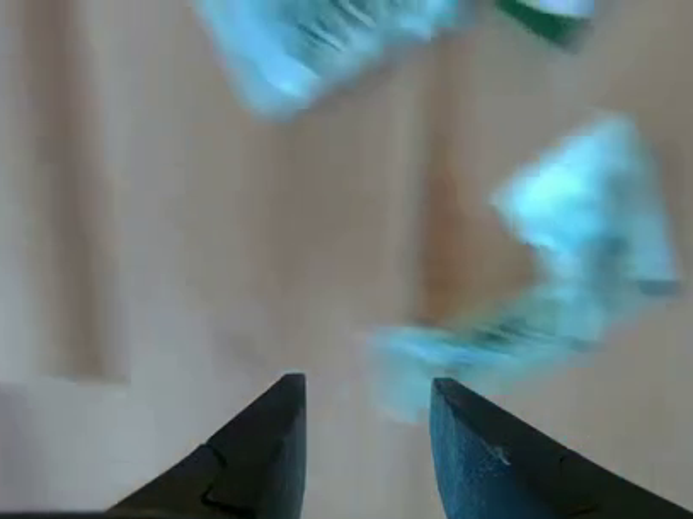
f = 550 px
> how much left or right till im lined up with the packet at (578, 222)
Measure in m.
right by 0.062
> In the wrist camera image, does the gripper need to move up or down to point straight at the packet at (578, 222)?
up
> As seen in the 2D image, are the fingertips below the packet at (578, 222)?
yes
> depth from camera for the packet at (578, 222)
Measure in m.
0.156
